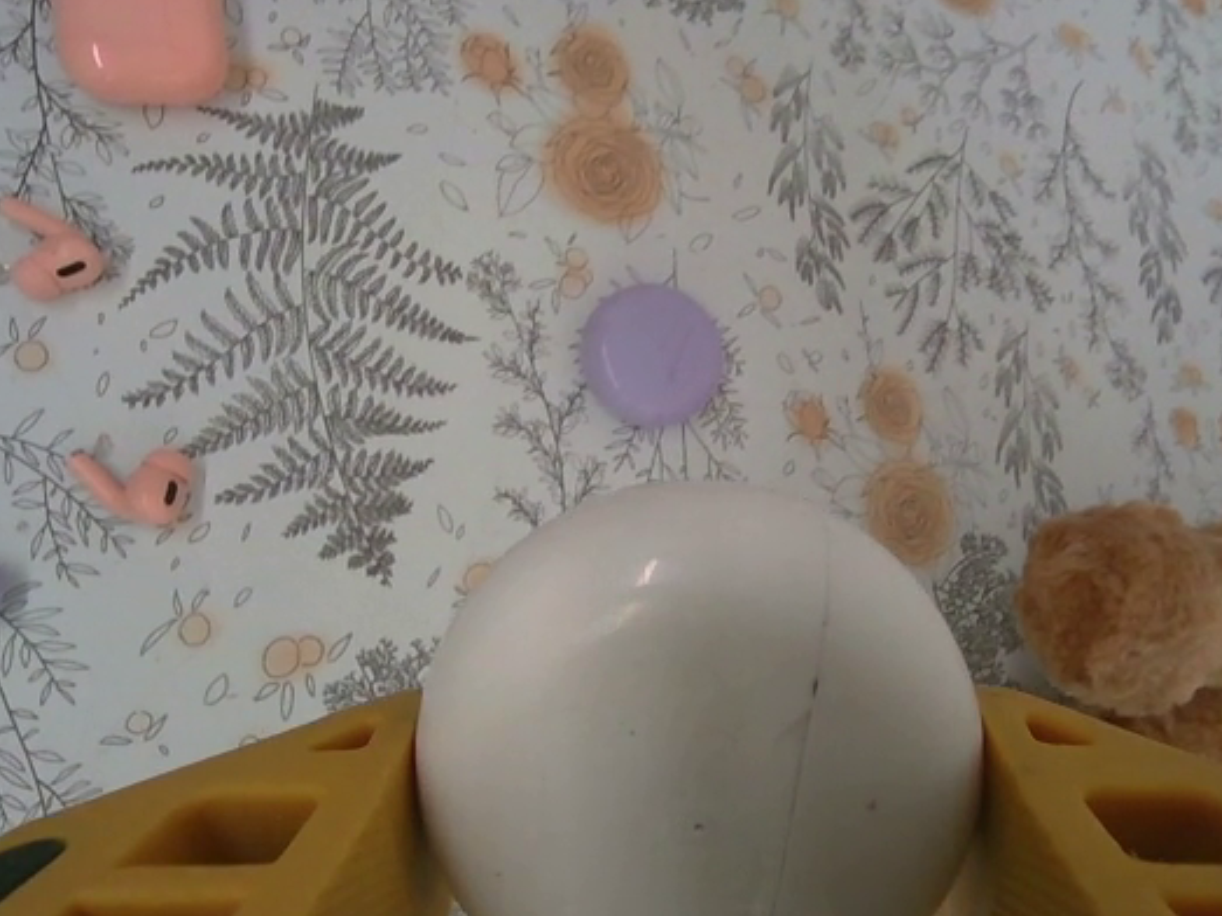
<question>Suppose someone insists the earbuds @ (57, 260) is not closer to the camera than the white disc @ (697, 664). Are they right or wrong?</question>
<answer>right</answer>
<question>Were the photo printed and hung upside down on a wall, which of the white disc @ (697, 664) or the earbuds @ (57, 260) would be seen nearer the floor?</question>
<answer>the earbuds</answer>
